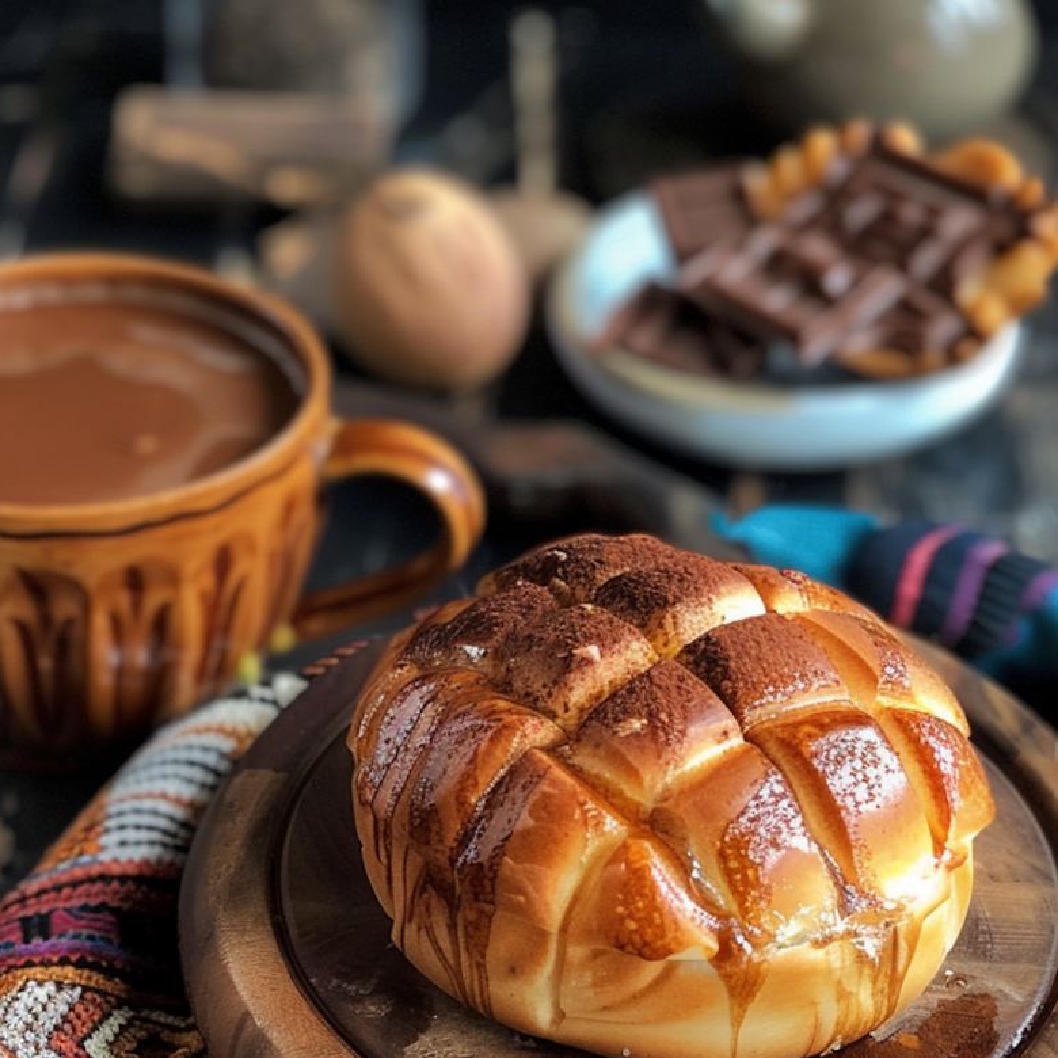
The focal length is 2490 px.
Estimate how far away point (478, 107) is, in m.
0.863
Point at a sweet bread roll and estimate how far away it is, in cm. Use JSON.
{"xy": [666, 803], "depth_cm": 46.6}
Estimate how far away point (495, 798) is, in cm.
46.6
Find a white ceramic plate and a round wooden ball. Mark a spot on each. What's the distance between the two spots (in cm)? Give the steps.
White ceramic plate: at (753, 403), depth ≈ 67.5 cm
Round wooden ball: at (427, 282), depth ≈ 68.8 cm
Gap in the image plane ≈ 9.6 cm
Depth gap = 68.8 − 67.5 = 1.3 cm
Distance = √(gap in the image plane² + depth gap²) = √(9.6² + 1.3²) = 9.7 cm
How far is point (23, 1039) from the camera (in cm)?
49.3
